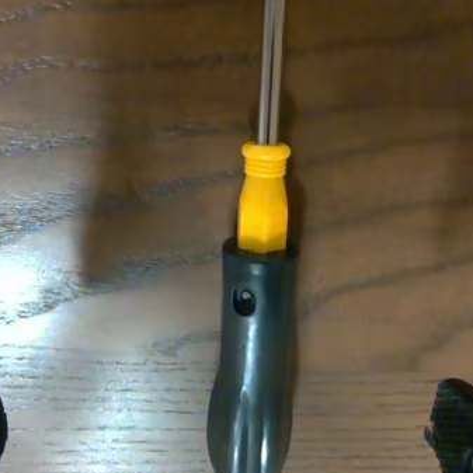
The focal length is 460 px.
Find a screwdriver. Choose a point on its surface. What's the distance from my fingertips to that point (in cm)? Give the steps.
Where the fingertips would meet: at (208, 418), depth ~ 9.5 cm
Screwdriver: at (249, 413), depth ~ 11.4 cm
Forward = object depth - fingertip depth = 11.4 - 9.5 = 1.9 cm
Right of the fingertips ~ 1.0 cm
Down from the fingertips ~ 0.6 cm
Total distance = sqrt(forward**2 + right**2 + down**2) = sqrt(1.9**2 + 1.0**2 + 0.6**2) = 2.2 cm
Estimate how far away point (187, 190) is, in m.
0.111
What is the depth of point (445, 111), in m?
0.105
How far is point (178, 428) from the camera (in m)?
0.140
